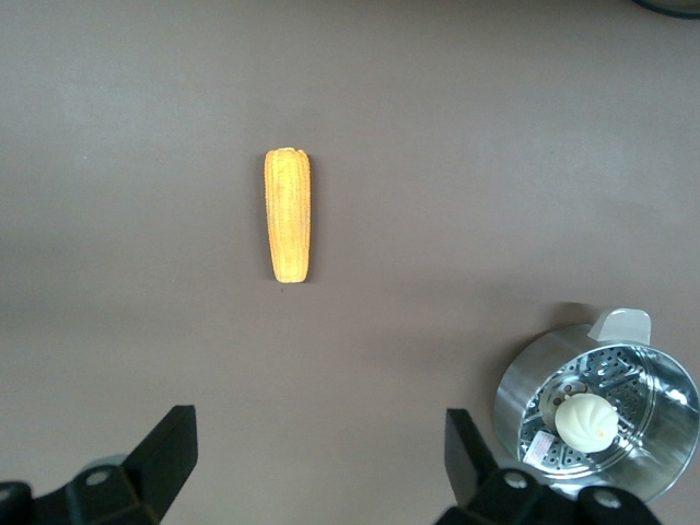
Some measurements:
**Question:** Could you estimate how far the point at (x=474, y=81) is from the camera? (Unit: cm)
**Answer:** Depth: 50.1cm.

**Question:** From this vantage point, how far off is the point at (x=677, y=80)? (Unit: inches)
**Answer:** The point at (x=677, y=80) sits about 20.4in away.

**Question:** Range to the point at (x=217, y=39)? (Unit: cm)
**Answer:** 47.2cm or so.

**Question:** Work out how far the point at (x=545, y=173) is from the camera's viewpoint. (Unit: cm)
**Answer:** The point at (x=545, y=173) sits about 52.8cm away.

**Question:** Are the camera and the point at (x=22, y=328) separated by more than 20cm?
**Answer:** Yep.

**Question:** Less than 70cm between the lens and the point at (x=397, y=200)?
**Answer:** Yep.

